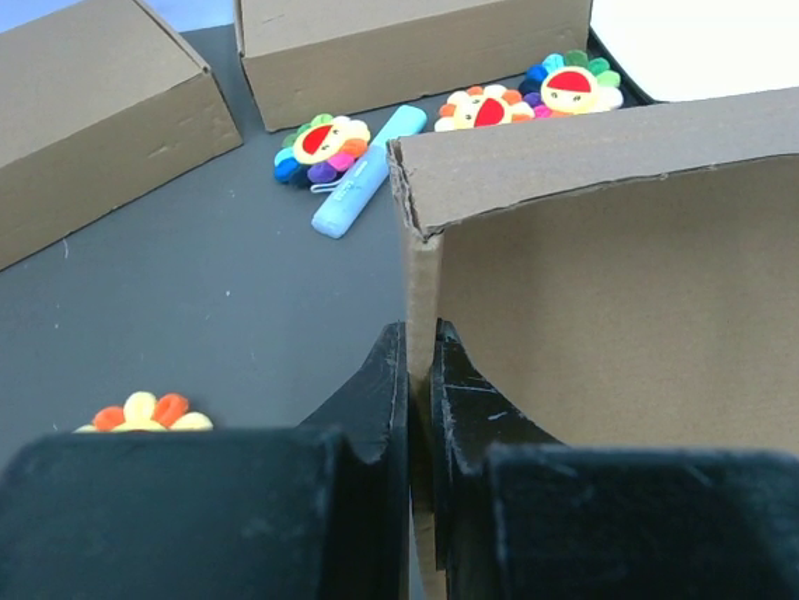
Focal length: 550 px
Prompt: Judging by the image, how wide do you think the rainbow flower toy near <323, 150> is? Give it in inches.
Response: 2.5 inches

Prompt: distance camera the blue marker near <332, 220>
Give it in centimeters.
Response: 34.0 centimeters

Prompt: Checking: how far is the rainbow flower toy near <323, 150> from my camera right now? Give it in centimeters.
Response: 37.0 centimeters

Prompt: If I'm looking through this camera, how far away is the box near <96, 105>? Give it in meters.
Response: 0.355 meters

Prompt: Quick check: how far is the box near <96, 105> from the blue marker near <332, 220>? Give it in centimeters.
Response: 17.6 centimeters

